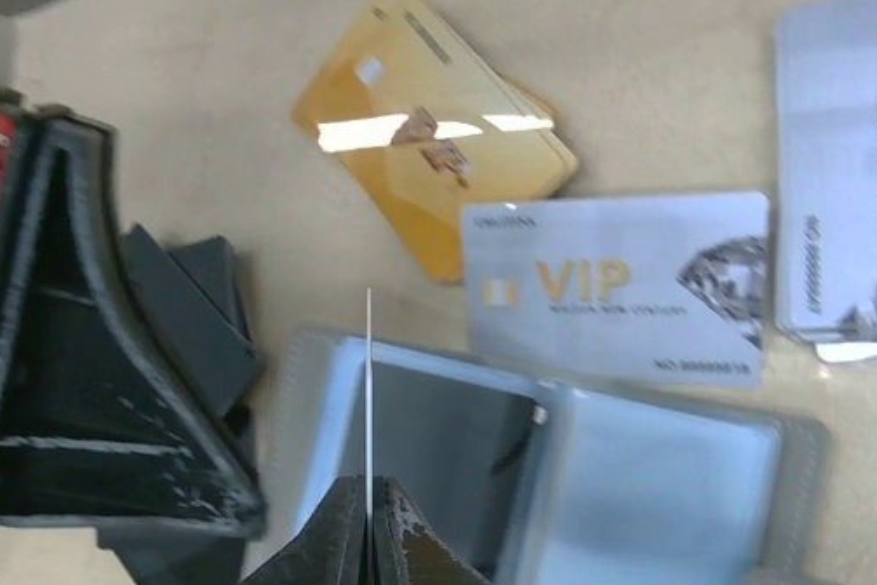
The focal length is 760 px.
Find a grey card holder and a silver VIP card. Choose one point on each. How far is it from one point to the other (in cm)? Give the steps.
Grey card holder: at (620, 495), depth ≈ 22.0 cm
Silver VIP card: at (615, 282), depth ≈ 22.1 cm
Difference across the image ≈ 6.2 cm
Depth difference = 22.1 - 22.0 = 0.1 cm
Straight-line distance = sqrt(difference across the image^2 + depth difference^2) = sqrt(6.2^2 + 0.1^2) = 6.2 cm
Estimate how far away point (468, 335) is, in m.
0.249
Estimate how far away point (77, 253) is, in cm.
17.3
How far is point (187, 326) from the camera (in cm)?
28.8
